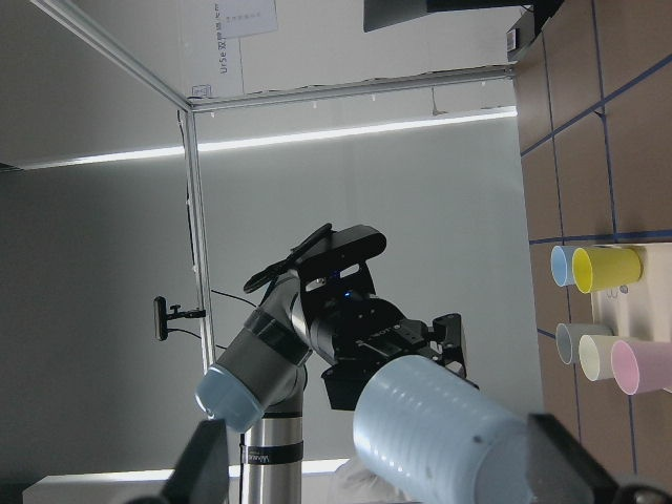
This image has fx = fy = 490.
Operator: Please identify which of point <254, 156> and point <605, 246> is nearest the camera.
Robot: Point <605, 246>
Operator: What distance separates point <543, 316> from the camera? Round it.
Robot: 1.3 metres
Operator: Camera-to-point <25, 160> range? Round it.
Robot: 2.7 metres
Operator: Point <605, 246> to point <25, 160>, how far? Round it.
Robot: 3.0 metres
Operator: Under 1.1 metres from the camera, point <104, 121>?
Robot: No
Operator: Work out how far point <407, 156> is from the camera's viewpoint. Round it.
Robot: 2.4 metres
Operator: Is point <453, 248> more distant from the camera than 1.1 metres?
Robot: Yes
